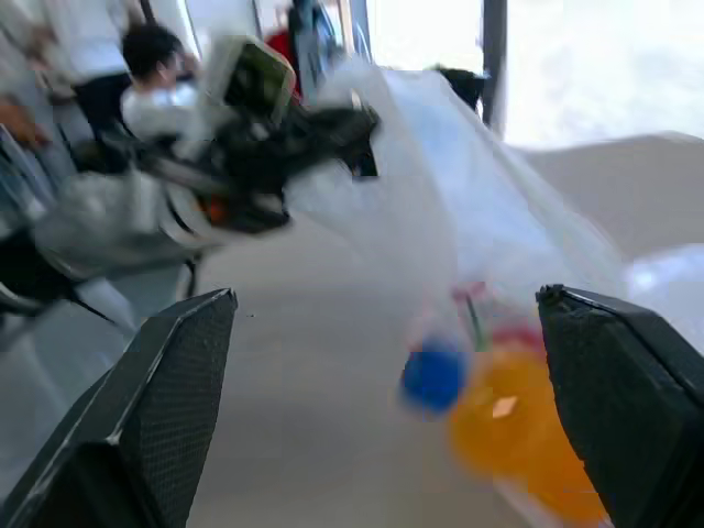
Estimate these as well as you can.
Prompt: Quick one: how much further out is point (79, 227) than point (318, 132)?
Response: 2.7 in.

Prompt: Quick one: how much further out is point (163, 245) than point (221, 129)?
Response: 2.5 in.

Prompt: Quick one: how much further out is point (86, 223) than point (229, 169)?
Response: 2.3 in.

Prompt: From this vantage point, how far off is point (585, 444)?
Response: 3.1 in.

